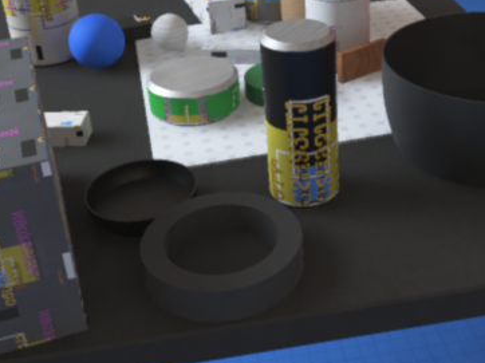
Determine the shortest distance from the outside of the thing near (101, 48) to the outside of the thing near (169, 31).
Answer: 0.030 metres.
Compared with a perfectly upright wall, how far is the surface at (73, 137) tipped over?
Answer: 0°.
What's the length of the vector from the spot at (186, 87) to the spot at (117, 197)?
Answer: 0.131 metres.
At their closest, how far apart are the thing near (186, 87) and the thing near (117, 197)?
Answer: 0.078 metres.
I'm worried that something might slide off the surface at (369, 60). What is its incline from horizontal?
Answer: 90°.
